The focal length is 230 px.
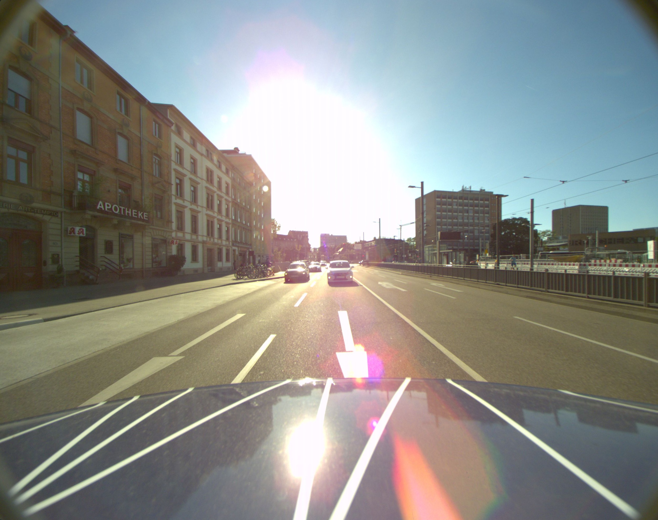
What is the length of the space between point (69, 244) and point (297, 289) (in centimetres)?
1419

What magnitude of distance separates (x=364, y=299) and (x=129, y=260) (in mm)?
19617

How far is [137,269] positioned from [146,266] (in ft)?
2.79

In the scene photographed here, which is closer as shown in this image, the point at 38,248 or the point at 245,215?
the point at 38,248

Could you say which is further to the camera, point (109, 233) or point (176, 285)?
point (109, 233)

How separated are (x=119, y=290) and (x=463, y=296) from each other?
17.8m

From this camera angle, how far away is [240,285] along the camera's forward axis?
1532cm

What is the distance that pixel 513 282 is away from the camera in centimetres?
1072

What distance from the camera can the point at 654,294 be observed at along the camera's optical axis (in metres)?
5.99

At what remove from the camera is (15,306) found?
867 cm

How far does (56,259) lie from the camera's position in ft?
43.3

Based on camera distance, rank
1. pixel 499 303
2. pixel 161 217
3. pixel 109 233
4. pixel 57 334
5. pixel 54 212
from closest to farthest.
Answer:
pixel 57 334 → pixel 499 303 → pixel 54 212 → pixel 109 233 → pixel 161 217

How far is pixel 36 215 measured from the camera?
1233cm

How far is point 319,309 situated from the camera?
25.3 ft

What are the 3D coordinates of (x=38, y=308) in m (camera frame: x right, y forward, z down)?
(-10.47, 8.31, 1.65)

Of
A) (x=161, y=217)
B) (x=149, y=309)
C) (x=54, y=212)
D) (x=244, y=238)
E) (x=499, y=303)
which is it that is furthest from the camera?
(x=244, y=238)

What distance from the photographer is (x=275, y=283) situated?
1729 cm

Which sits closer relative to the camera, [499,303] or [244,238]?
[499,303]

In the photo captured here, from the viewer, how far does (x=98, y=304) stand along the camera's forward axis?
880cm

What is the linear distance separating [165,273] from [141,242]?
3.94 m

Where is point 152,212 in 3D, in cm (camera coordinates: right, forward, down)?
(-1572, 2039, -444)

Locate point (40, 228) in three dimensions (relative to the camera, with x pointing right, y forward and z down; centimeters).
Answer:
(-1606, 1283, -188)

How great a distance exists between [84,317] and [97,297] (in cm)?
538
